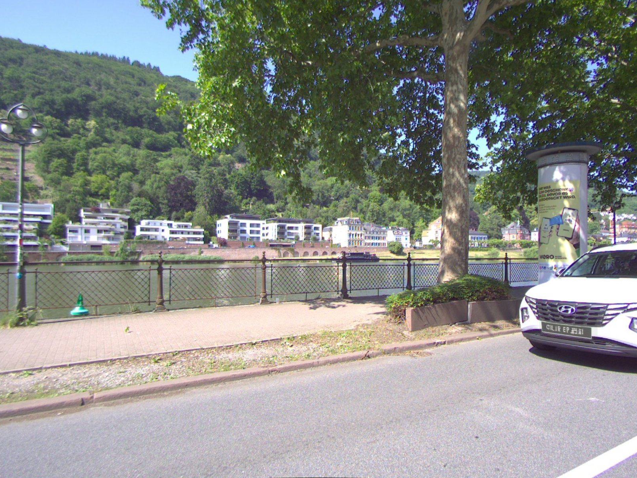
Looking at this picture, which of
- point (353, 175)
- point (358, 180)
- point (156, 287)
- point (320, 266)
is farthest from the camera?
point (358, 180)

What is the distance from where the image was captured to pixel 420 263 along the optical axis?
12928 mm

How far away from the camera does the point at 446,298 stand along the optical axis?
7.59 m

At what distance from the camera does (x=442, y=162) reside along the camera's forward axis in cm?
897

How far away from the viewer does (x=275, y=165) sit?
9.02m

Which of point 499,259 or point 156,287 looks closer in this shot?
point 156,287

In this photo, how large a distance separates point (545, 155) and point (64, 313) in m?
12.5

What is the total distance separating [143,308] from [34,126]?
13.2 ft

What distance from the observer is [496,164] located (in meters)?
22.3

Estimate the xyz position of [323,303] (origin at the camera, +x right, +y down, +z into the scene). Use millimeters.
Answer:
(124, 1562, 9818)

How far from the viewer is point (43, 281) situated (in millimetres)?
7789

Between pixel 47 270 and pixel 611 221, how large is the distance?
22446 mm

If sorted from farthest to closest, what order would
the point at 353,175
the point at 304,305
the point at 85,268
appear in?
the point at 353,175 > the point at 304,305 > the point at 85,268

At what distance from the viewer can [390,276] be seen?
12.3 metres

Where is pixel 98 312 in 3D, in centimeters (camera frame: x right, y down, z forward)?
(-456, 147, 813)

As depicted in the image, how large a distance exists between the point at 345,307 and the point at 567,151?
738 cm

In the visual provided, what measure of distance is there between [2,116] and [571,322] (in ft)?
32.7

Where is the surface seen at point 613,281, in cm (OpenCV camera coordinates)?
(424, 58, 561)

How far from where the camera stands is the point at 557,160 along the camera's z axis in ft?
35.4

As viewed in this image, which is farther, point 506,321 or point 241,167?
point 241,167

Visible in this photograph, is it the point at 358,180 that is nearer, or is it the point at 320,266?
the point at 320,266

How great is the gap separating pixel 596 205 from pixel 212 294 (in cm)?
2118

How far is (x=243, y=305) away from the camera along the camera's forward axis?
929 centimetres
